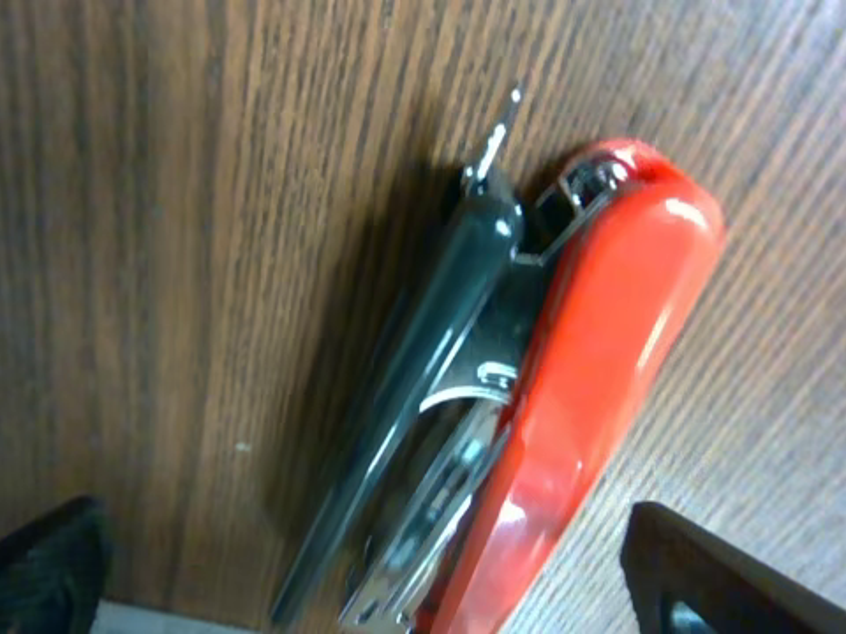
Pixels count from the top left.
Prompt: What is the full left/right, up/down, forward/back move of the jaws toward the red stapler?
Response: 0.8 inches to the right / 1.5 inches up / 0.2 inches back

